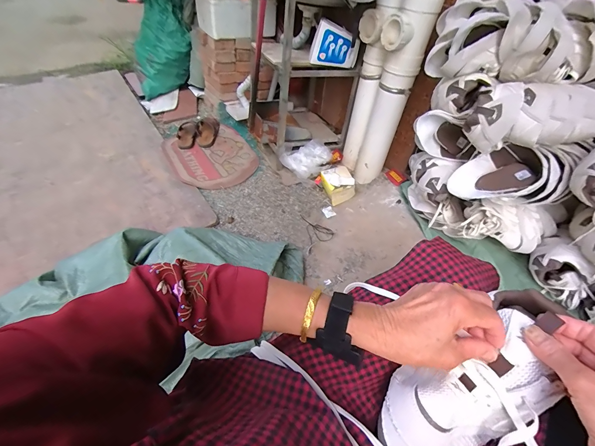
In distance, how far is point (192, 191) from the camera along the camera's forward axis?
3.739ft

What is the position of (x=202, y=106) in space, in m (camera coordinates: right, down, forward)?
(-0.550, -0.674, 1.649)

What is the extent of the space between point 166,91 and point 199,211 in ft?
3.44

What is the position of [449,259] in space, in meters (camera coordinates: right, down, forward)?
(0.210, 0.050, 0.393)

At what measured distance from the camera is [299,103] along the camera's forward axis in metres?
1.64

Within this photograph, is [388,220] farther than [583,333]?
Yes

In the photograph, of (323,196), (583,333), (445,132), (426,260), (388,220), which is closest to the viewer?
(583,333)

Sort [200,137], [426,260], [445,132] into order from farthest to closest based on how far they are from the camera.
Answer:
1. [200,137]
2. [445,132]
3. [426,260]

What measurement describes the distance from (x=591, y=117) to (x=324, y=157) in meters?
0.79

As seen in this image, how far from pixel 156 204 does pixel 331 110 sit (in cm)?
99.9

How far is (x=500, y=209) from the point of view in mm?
772

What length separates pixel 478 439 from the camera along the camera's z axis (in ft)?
0.98

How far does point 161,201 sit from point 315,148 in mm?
658

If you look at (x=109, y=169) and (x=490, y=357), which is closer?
(x=490, y=357)

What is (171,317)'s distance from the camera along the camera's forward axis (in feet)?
0.84

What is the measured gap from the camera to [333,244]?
1.02 metres

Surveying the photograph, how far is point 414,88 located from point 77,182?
52.62 inches

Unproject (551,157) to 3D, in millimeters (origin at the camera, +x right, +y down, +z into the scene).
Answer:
(616, -160, 690)

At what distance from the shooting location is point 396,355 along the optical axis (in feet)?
0.89

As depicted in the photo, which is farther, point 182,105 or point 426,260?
point 182,105

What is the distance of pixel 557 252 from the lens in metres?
0.74

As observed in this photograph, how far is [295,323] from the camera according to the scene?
0.942 feet

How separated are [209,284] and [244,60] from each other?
149.7 centimetres
